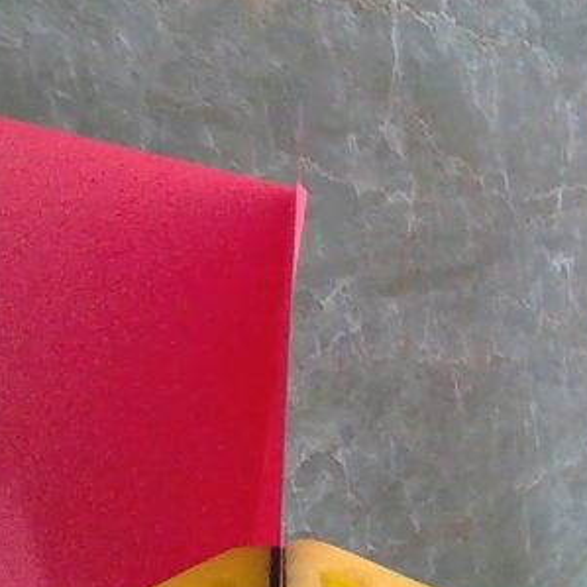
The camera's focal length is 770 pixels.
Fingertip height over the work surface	7.2 cm
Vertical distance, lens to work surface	13.3 cm
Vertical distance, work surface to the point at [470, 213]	0.0 cm
